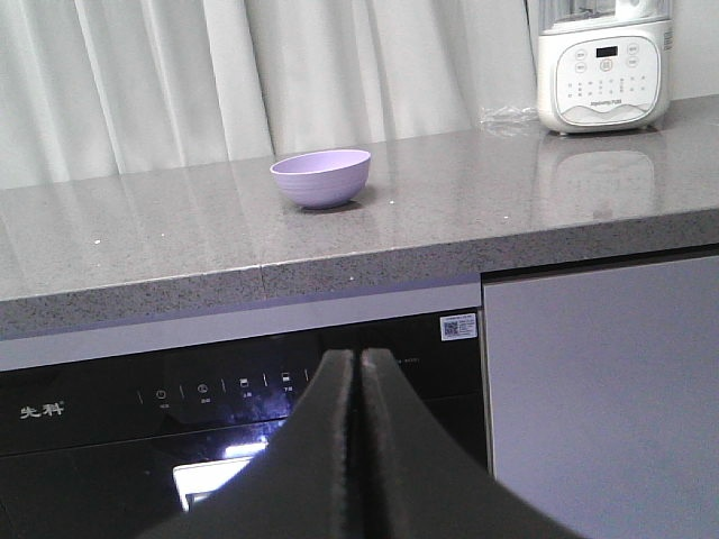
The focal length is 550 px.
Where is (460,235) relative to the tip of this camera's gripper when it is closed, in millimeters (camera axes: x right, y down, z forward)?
(103, -49, 460)

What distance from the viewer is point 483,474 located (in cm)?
7.5

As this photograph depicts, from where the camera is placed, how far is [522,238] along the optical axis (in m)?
0.57

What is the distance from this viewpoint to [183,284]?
574 mm

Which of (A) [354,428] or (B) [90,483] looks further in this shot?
(B) [90,483]

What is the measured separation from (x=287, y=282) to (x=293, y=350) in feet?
0.30

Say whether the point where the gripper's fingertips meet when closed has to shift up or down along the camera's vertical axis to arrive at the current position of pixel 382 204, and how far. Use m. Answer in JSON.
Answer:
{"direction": "up", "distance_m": 0.092}

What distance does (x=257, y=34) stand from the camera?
44.08 inches

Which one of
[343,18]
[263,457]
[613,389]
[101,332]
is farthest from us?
[343,18]

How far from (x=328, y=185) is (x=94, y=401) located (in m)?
0.36

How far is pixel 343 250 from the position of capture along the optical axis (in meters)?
0.58

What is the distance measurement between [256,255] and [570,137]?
2.025 ft

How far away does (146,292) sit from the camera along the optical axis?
57.6cm

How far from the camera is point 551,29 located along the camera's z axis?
3.065 feet

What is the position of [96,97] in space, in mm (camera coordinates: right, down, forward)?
(-530, -315, 1137)

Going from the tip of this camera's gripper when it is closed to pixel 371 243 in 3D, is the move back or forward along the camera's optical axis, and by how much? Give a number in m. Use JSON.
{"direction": "forward", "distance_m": 0.473}

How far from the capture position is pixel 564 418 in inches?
26.08

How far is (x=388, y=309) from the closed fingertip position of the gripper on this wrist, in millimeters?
492

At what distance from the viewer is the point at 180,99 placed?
1.13 meters

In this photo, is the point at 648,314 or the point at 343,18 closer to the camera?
the point at 648,314

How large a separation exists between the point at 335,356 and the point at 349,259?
45.6cm

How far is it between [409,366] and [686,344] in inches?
12.04

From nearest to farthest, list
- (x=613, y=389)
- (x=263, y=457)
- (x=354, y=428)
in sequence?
1. (x=263, y=457)
2. (x=354, y=428)
3. (x=613, y=389)

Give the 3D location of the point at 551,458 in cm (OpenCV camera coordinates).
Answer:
(23.1, 24.8, 68.5)

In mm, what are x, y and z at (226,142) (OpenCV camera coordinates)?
(-278, -233, 1174)

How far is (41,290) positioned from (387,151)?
0.65 metres

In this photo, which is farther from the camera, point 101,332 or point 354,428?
point 101,332
